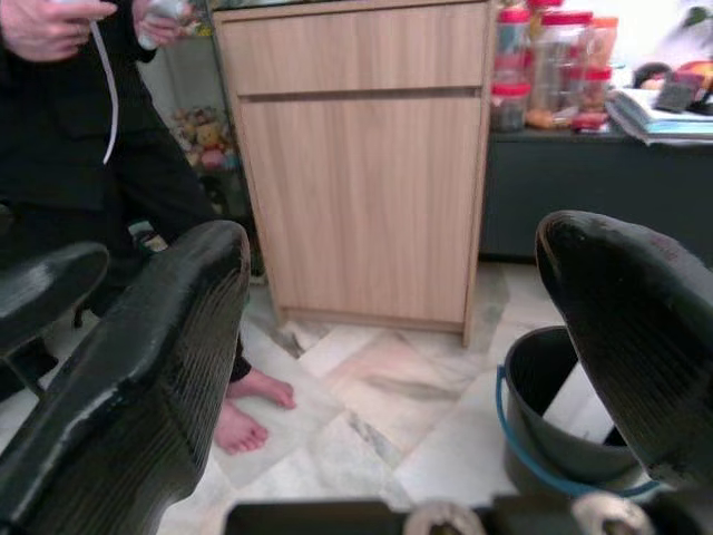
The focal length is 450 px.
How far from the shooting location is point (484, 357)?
1237 millimetres

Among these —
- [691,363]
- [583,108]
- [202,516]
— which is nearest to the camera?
[691,363]

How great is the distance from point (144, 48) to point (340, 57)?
0.39 metres

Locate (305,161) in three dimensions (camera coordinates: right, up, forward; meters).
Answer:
(-0.112, 0.235, 1.087)

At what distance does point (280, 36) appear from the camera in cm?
95.3

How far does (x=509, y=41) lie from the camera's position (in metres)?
1.07

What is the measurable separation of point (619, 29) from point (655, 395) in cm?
158.0

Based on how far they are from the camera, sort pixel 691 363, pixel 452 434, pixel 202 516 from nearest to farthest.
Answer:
pixel 691 363 → pixel 202 516 → pixel 452 434

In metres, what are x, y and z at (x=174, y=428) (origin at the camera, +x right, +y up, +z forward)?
(-0.025, -0.024, 0.063)

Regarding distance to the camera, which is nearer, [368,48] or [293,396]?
[368,48]

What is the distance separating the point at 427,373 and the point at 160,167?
81.4 centimetres

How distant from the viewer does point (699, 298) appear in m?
0.06

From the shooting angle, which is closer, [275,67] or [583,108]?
[275,67]

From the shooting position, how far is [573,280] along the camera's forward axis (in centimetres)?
8.6

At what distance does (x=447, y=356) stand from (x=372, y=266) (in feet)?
1.08

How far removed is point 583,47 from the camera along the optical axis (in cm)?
107.8

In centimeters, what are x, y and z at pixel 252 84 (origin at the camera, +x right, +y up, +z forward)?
(-22.6, 39.4, 102.0)

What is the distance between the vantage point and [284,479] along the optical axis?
0.96 m

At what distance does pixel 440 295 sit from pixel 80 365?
3.870ft

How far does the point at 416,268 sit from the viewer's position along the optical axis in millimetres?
1174

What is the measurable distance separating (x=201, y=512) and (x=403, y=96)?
953 mm

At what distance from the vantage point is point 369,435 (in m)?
1.04

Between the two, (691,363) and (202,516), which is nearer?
(691,363)
